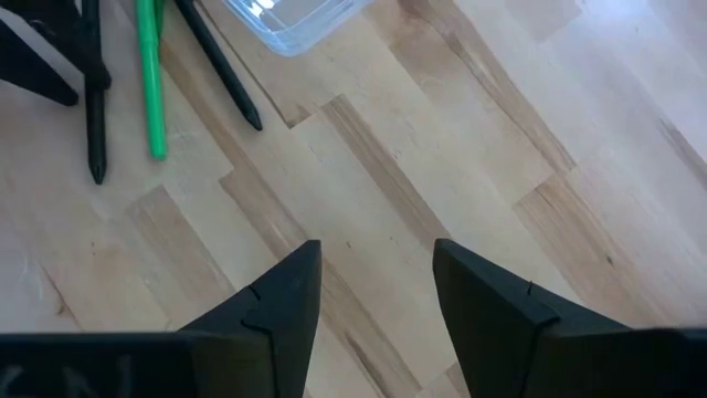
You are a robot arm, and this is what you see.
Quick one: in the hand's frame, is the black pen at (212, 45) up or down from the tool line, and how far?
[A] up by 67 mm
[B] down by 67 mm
[A] up by 67 mm
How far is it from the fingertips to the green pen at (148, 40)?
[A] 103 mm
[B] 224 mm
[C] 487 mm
[B] 224 mm
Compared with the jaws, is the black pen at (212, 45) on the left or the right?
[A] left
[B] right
[A] left
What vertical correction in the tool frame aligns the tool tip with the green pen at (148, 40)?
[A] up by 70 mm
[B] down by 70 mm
[A] up by 70 mm
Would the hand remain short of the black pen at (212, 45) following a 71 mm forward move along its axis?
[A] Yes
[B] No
[A] Yes
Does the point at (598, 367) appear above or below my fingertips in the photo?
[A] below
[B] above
[A] below
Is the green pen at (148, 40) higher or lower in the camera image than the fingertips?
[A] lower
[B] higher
[B] higher
